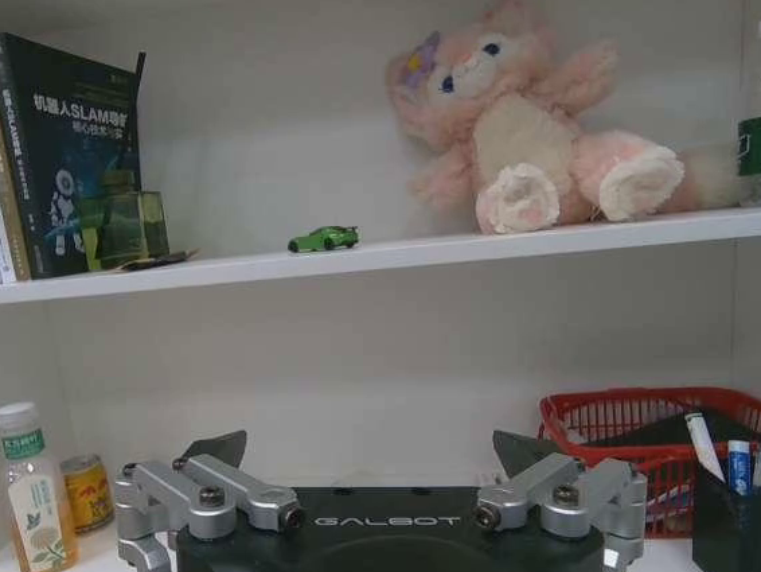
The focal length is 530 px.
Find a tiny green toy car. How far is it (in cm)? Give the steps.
Location: (324, 238)
Opposite edges: (289, 243), (358, 234)
Span in the image = sqrt((358 - 289)**2 + (243 - 234)**2) = 70 px
Real span ~ 7.8 cm
Distance from the camera = focal length * real span / span in the image = 530 * 7.8 / 70 = 59.1 cm
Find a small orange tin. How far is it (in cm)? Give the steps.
Location: (88, 490)
Opposite edges: (80, 457), (97, 527)
Span in the image = sqrt((97 - 80)**2 + (527 - 457)**2) = 72 px
Real span ~ 9.7 cm
Distance from the camera = focal length * real span / span in the image = 530 * 9.7 / 72 = 71.4 cm
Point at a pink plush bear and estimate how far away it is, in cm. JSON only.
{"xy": [533, 125], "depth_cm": 55.4}
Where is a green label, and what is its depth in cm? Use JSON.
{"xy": [24, 446], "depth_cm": 59.9}
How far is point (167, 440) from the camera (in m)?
0.817
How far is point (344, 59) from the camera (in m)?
0.671
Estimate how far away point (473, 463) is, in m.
0.750
